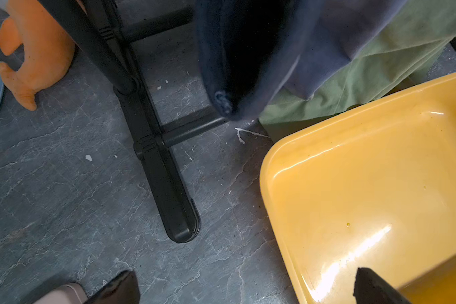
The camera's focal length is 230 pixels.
To centre the yellow tray at pixel (416, 187) in the photo, should the camera be panned right or left?
1: left
2: right
Answer: 2: right
Relative to the orange plush toy at pixel (30, 27), does the gripper go away from or toward it when sliding slightly right in the camera's view?
1: away from
2: toward
Answer: 1: away from
Which side edge of the image is the yellow tray at pixel (416, 187) not close to, right or left?
1: left
2: right
Answer: 1: left
